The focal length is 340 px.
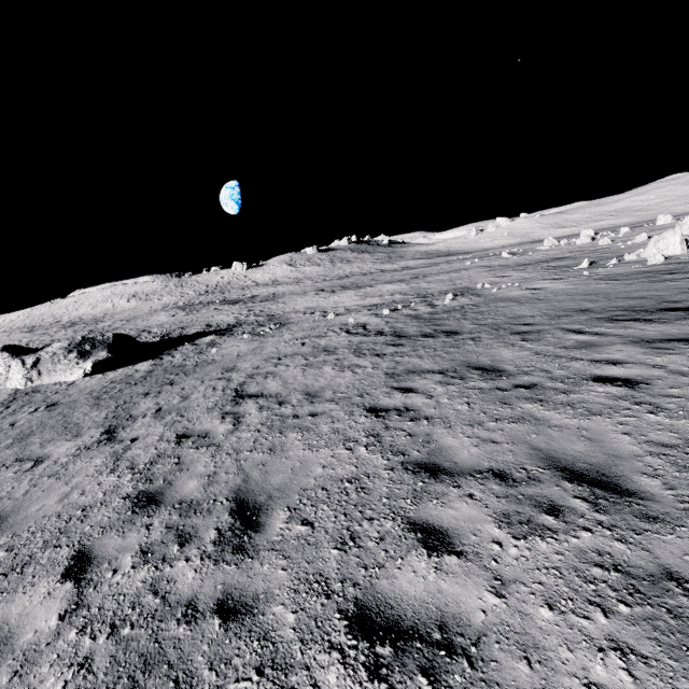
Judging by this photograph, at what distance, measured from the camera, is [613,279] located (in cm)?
1559

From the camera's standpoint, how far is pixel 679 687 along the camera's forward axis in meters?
2.07

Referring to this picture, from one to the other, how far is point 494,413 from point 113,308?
77451 mm

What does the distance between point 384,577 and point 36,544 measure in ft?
15.6

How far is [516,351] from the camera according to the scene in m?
8.57

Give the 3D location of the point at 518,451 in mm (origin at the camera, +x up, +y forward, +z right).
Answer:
(-1434, 4613, 2328)

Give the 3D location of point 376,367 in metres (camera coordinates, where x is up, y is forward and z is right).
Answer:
(-0.64, 9.46, 0.87)

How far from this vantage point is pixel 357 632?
2.72 m

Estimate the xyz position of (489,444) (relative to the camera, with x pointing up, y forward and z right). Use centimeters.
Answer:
(-142, 491, 206)

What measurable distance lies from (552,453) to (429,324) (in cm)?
946

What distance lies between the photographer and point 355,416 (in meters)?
6.65

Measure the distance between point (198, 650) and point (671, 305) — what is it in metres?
13.3

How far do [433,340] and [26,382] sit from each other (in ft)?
65.5

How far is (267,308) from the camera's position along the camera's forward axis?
33.2 meters

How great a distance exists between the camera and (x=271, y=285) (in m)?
63.5

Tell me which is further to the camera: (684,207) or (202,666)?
(684,207)

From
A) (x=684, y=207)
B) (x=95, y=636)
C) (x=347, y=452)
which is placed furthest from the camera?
(x=684, y=207)

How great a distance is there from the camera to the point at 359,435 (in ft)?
19.3

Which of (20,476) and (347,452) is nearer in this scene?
(347,452)

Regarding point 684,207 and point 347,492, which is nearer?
point 347,492

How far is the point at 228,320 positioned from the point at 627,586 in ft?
98.5

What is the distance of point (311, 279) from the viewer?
62344 mm

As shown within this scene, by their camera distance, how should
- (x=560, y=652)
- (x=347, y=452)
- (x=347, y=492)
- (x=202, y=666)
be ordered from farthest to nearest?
1. (x=347, y=452)
2. (x=347, y=492)
3. (x=202, y=666)
4. (x=560, y=652)
